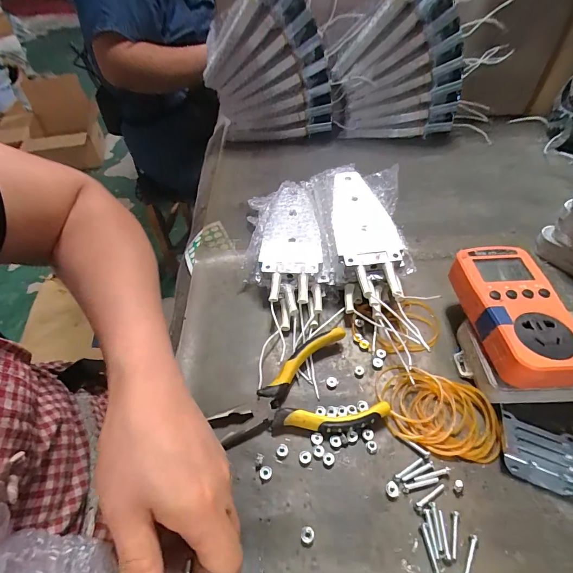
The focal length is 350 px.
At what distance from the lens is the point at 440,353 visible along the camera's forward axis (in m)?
0.328

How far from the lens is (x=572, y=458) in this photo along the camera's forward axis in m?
0.259

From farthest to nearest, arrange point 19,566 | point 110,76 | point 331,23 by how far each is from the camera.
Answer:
point 110,76
point 331,23
point 19,566

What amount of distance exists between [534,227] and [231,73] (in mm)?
482

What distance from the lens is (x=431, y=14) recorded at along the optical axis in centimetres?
47.0

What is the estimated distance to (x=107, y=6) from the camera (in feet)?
2.223

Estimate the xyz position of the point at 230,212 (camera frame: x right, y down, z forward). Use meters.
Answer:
(-0.079, -0.104, 0.489)

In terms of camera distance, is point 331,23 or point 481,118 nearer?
point 331,23

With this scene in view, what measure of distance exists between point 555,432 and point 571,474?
0.036 meters

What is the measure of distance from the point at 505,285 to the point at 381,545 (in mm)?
221

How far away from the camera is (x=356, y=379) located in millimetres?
312

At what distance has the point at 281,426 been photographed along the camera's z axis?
28.3cm

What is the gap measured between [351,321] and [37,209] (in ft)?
0.925

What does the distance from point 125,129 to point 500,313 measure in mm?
1095

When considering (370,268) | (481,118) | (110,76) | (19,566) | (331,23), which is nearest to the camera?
(19,566)

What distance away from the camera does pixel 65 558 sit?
0.200 m

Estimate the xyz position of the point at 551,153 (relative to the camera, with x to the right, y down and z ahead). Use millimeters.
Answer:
(420, -211, 549)

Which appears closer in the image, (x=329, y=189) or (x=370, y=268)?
(x=370, y=268)

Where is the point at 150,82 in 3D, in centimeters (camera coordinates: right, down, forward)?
(-31.0, -46.4, 78.8)

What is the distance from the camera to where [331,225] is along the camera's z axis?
1.179ft

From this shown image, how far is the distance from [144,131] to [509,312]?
3.350 ft

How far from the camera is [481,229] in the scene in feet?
1.458

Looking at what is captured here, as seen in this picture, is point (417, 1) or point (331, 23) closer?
point (417, 1)
